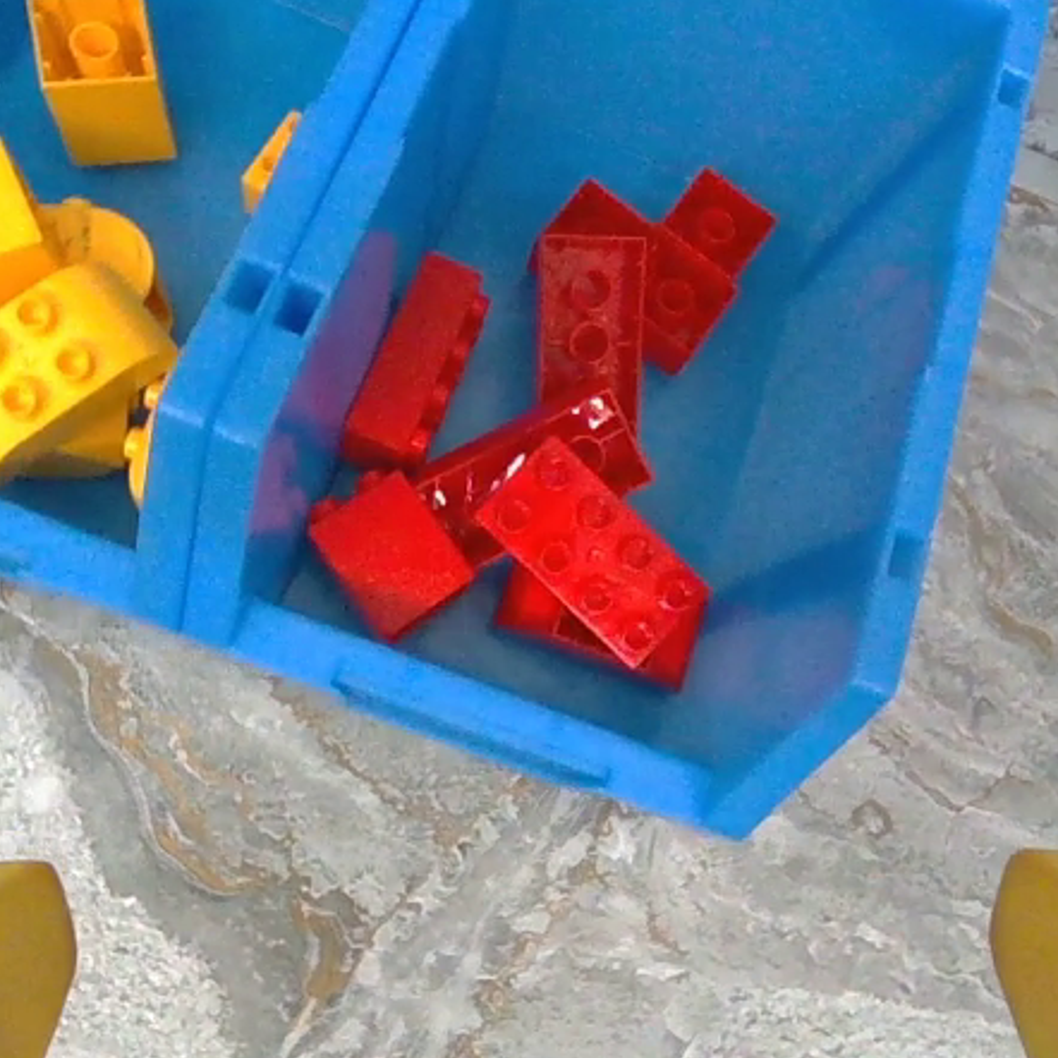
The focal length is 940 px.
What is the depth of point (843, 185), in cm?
30.9
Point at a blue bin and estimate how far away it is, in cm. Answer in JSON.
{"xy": [860, 99], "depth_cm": 28.2}
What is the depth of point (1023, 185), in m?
0.39
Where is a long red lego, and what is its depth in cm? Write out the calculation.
Position in the image: (403, 403)
Endpoints: (372, 467), (465, 267)
Apparent size = √((465 - 372)² + (467 - 267)²) = 221 px
Actual size ≈ 6.8 cm
Distance = focal length · actual size / apparent size = 940 · 6.8 / 221 = 28.9 cm
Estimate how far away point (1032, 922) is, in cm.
8.8
